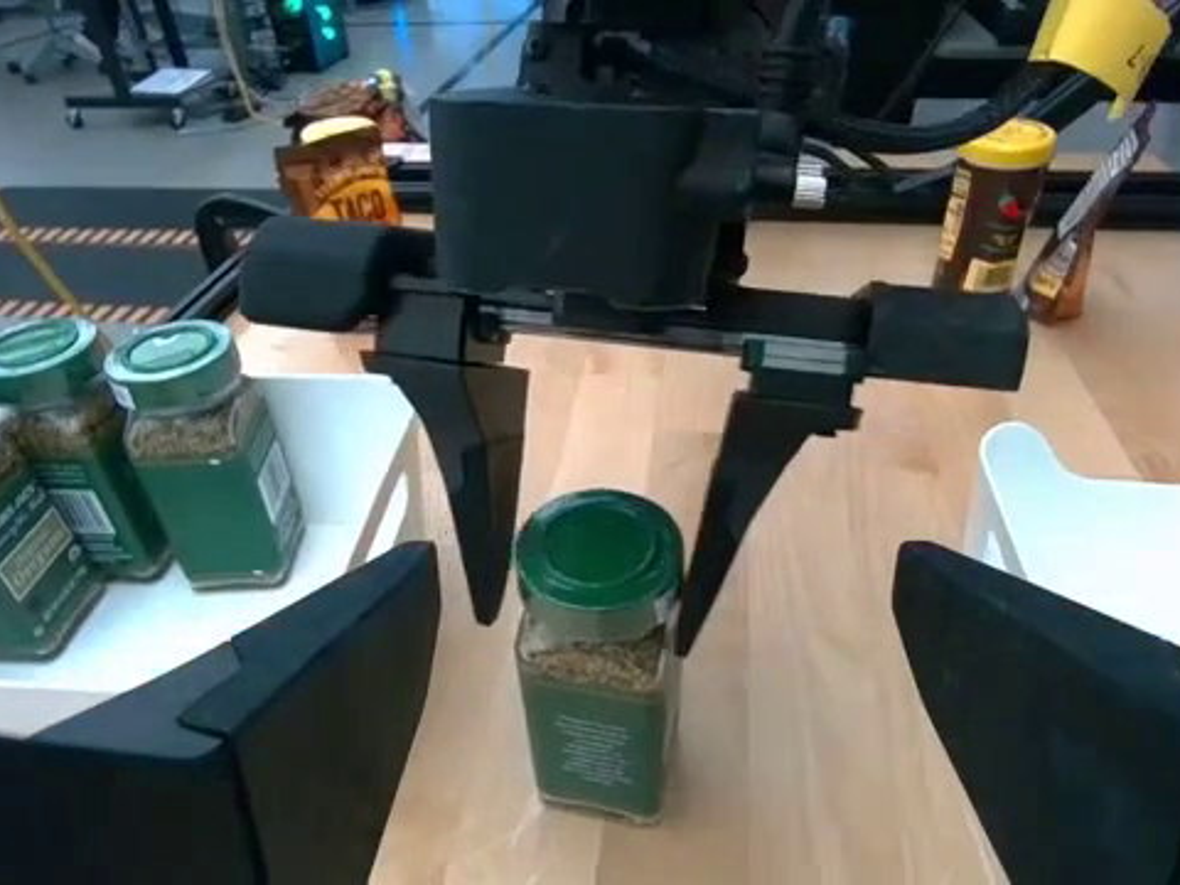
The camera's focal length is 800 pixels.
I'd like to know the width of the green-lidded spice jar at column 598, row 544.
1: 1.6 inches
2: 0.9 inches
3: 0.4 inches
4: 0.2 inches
1

